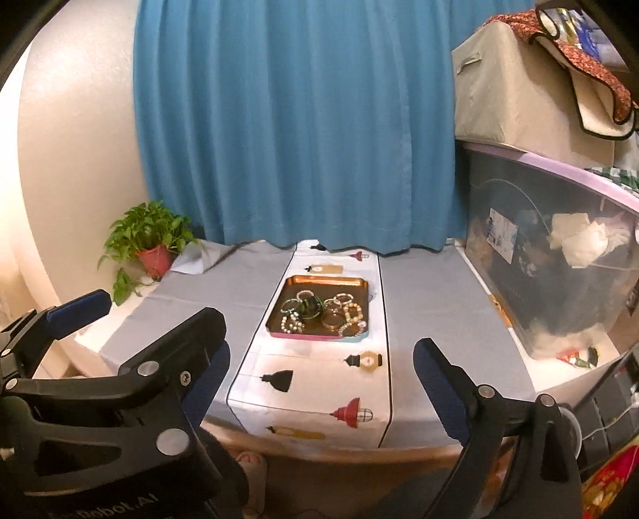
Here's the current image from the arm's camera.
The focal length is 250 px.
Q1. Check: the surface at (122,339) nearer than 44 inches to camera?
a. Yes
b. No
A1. a

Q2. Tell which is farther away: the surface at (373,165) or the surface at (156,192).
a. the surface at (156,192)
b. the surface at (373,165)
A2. a

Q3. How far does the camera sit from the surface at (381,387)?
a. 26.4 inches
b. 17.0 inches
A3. b

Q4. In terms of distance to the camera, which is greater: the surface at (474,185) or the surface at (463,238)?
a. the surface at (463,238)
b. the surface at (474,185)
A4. a

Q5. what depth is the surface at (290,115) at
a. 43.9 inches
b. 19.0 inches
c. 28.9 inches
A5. c

